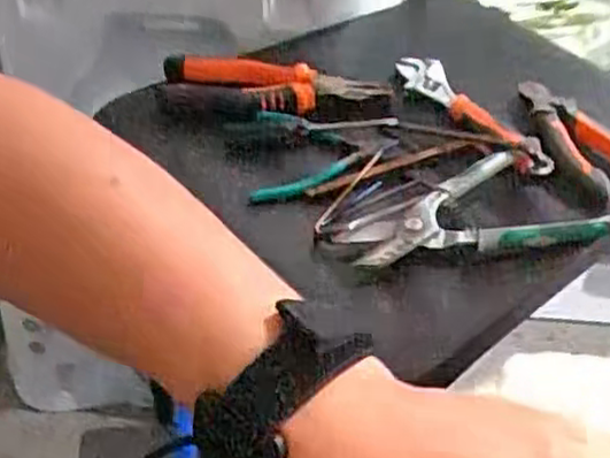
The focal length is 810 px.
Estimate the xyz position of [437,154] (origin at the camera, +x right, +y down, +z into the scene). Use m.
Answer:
(0.108, -0.061, 0.662)

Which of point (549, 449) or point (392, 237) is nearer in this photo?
point (549, 449)

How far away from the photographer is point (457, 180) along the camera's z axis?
1.973 feet

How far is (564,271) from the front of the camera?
0.568 metres

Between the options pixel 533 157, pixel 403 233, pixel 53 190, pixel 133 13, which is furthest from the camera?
pixel 133 13

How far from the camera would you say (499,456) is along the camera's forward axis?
0.237 meters

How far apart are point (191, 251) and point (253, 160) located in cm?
37.0

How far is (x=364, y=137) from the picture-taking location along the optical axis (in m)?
0.667

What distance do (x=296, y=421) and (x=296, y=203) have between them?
14.77 inches

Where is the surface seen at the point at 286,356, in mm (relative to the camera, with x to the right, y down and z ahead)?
(-6, 40, 257)

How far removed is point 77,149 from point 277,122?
0.390 metres

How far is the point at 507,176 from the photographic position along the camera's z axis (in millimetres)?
631

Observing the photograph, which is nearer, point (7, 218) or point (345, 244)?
point (7, 218)

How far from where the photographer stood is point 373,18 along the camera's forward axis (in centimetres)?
80.8

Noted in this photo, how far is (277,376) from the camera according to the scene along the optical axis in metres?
0.256

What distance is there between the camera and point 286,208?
0.606 metres

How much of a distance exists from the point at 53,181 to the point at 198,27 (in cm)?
55.4

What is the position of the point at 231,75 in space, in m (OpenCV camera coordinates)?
(-0.063, -0.131, 0.692)

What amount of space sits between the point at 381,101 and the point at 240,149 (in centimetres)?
13.5

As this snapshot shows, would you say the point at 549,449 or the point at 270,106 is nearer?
the point at 549,449

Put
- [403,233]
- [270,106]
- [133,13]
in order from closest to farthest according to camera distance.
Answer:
[403,233]
[270,106]
[133,13]

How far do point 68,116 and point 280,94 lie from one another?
0.380 meters

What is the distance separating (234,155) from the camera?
2.201 feet
